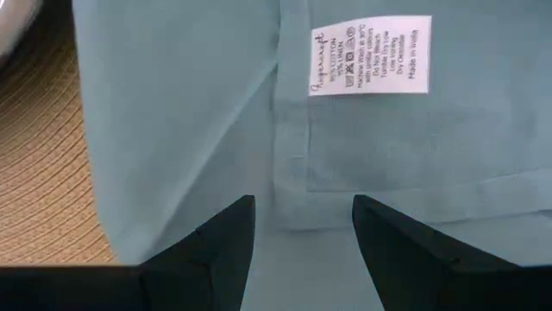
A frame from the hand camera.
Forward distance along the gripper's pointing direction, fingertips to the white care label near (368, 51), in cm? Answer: 3.1 centimeters along the approach axis.
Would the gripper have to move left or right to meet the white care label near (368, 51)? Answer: For the white care label near (368, 51), it's right.
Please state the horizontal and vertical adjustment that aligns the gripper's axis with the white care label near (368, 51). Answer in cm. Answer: Go 2.8 centimeters right and 5.6 centimeters up.
